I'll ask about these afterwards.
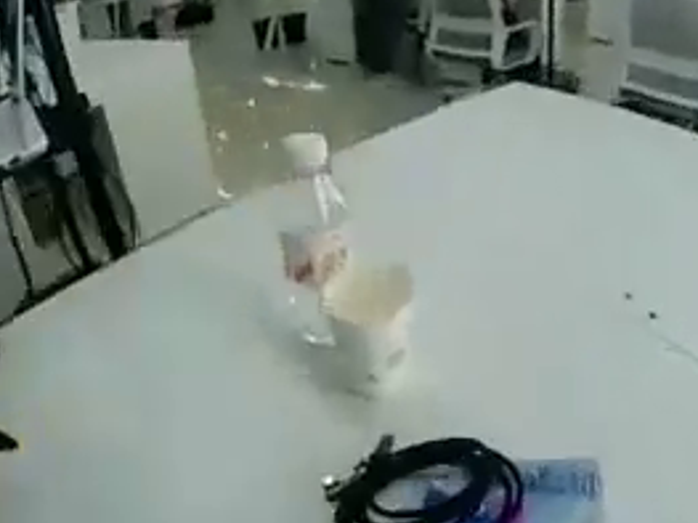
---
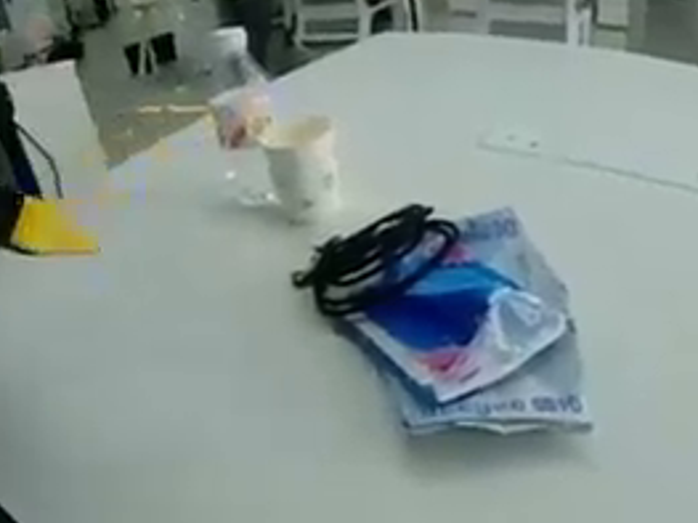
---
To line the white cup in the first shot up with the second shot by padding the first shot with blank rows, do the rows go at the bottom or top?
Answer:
bottom
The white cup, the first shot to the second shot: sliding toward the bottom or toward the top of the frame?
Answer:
toward the top
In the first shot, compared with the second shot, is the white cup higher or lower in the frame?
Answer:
lower
